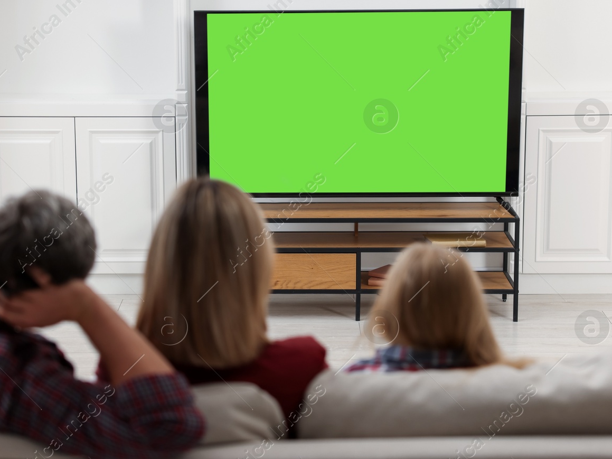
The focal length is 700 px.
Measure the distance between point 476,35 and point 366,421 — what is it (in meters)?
2.92

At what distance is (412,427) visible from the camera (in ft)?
2.94

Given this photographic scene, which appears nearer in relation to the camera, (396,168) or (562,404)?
(562,404)

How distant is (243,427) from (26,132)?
3141 millimetres

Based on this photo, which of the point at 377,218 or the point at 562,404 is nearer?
the point at 562,404

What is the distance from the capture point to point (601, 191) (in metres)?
3.73

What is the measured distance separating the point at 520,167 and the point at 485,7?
0.85 metres

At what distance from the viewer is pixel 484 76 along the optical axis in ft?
11.5

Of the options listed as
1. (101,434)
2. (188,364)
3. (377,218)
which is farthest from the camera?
(377,218)

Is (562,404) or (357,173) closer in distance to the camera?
(562,404)

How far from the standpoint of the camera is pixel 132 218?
3705 mm

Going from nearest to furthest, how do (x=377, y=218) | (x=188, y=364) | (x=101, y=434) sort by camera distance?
(x=101, y=434) → (x=188, y=364) → (x=377, y=218)

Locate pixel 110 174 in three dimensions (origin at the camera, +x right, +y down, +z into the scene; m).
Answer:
(-1.03, -0.29, 3.65)

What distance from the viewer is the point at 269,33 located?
11.3ft

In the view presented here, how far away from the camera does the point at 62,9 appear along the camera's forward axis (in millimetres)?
3635

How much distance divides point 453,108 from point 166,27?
1565mm

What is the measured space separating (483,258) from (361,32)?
1404 mm

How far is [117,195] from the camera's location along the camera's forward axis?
3.68 m

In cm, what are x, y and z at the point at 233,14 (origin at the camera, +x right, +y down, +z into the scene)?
(-35, -105, 342)

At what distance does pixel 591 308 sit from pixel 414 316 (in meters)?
2.85

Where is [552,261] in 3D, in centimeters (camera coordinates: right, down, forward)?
(130, 17, 379)

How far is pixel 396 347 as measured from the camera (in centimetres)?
109

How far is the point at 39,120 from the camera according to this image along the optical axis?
359 cm
